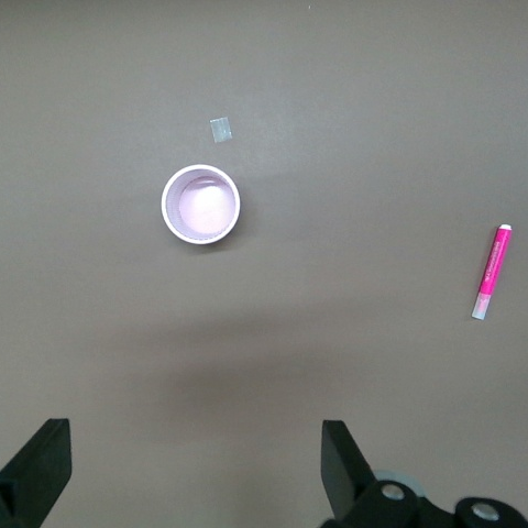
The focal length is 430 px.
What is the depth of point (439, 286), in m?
0.584
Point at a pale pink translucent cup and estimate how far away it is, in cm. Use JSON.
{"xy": [200, 197], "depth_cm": 57.1}
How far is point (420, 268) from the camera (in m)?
0.582
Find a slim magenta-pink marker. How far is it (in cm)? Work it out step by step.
Pixel: (498, 252)
Opposite edges: (478, 318), (506, 224)
Apparent size = √((506 - 478)² + (318 - 224)²) = 98 px
Real size ≈ 13.2 cm
Depth = focal length × real size / apparent size = 430 × 13.2 / 98 = 57.9 cm
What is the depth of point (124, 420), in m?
0.625
